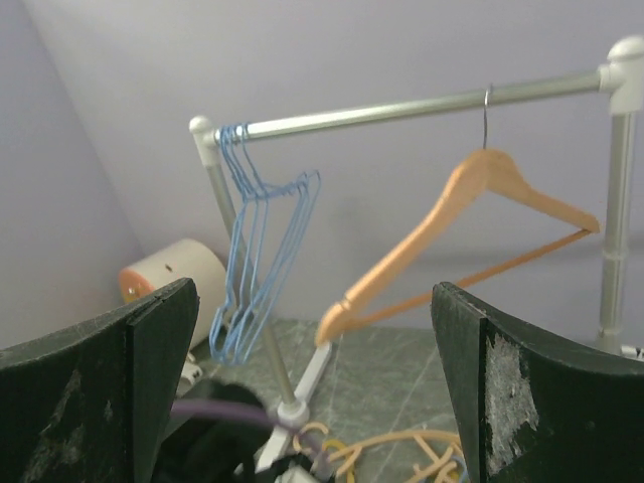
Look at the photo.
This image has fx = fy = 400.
**can u tell if the bar at (x=582, y=83) is left or right of gripper
Answer in a sentence.**
Compared with the jaws, the bar at (x=582, y=83) is off to the right.

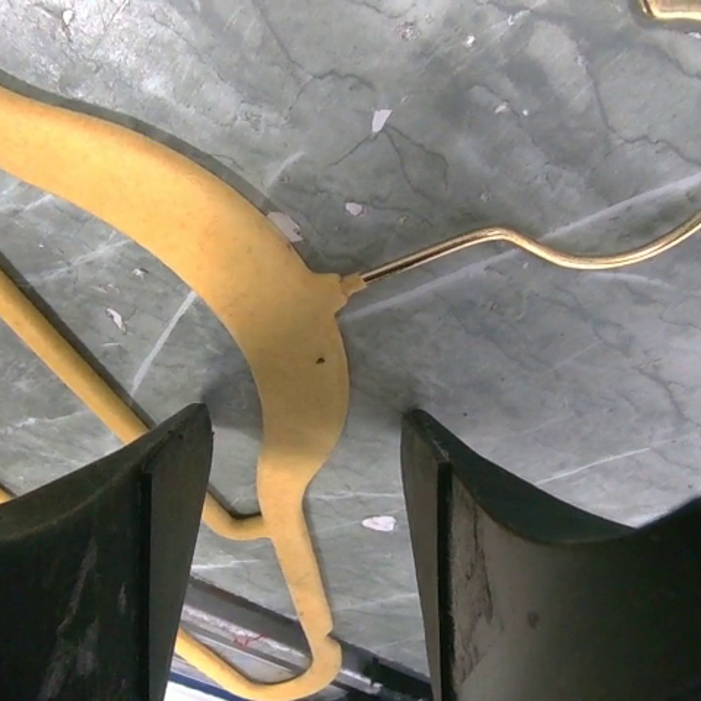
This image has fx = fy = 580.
**can u tell if the curved hook at (x=555, y=256) is left or right of gripper
Answer in a sentence.**
Compared with the jaws, the curved hook at (x=555, y=256) is off to the right.

